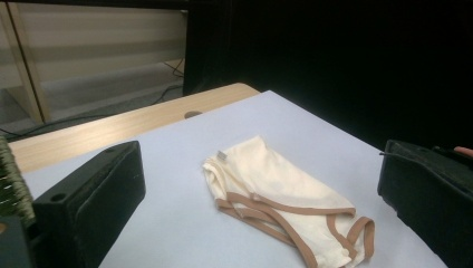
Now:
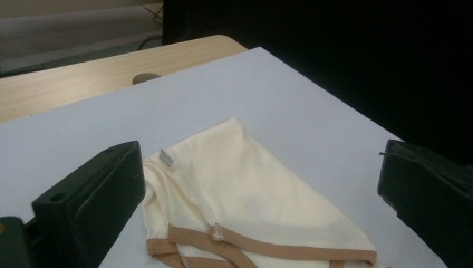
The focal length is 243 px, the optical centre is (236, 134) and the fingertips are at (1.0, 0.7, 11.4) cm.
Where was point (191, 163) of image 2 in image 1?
[234, 161]
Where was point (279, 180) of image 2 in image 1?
[291, 173]
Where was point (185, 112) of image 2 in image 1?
[224, 134]
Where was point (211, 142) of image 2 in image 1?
[245, 149]
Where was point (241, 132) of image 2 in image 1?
[263, 144]
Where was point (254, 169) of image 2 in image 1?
[274, 166]
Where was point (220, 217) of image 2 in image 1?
[256, 190]
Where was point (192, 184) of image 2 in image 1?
[237, 173]
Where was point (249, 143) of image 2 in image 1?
[269, 151]
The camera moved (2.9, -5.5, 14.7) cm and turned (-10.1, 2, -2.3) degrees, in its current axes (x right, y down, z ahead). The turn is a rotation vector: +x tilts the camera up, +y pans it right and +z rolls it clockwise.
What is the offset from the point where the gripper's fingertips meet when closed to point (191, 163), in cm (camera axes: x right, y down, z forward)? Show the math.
Same point in image 1: (234, 161)
Lens distortion: small
With the camera's turn undone = (234, 161) rotated by (10.1, -2, 2.3) degrees = (225, 118)
Parallax in y = 118 − 163 = -45 px
Pixels from centre = 118 − 134 = -16 px
Depth = (focal length × move down − pixels from centre × move ahead) / parallax = (243 × (-5.5) − (-16) × 14.7) / (-45) = (-1336.5 − (-235.2)) / (-45) = -1101.3 / (-45) = 24.5 cm
Right of the camera = (x − centre x) × depth / focal length = (191 − 236) × 24.5 / 243 = -4.5 cm
Down from the camera = (y − centre y) × depth / focal length = (163 − 134) × 24.5 / 243 = 2.9 cm
Offset = (right, down, depth) − fingertips = (-4.5, 2.9, 24.5) − (1.0, 0.7, 11.4) = (-5.5, 2.2, 13.1) cm
Between the fingers? no
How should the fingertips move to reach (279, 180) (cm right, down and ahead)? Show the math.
Same point in image 1: (291, 173)
Lens distortion: small
With the camera's turn undone = (291, 173) rotated by (10.1, -2, 2.3) degrees = (281, 132)
Parallax in y = 132 − 180 = -48 px
Pixels from centre = 132 − 134 = -2 px
Depth = (focal length × move down − pixels from centre × move ahead) / parallax = (243 × (-5.5) − (-2) × 14.7) / (-48) = (-1336.5 − (-29.4)) / (-48) = -1307.1 / (-48) = 27.2 cm
Right of the camera = (x − centre x) × depth / focal length = (279 − 236) × 27.2 / 243 = 4.8 cm
Down from the camera = (y − centre y) × depth / focal length = (180 − 134) × 27.2 / 243 = 5.1 cm
Offset = (right, down, depth) − fingertips = (4.8, 5.1, 27.2) − (1.0, 0.7, 11.4) = (3.8, 4.4, 15.8) cm
Between the fingers? no
